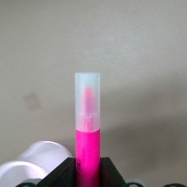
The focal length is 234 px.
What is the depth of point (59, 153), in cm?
35.8
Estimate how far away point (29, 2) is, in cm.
37.6
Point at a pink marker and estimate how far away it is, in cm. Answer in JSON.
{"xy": [88, 141], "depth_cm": 14.0}
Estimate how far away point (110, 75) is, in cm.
36.6
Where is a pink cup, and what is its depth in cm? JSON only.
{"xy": [31, 165], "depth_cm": 30.6}
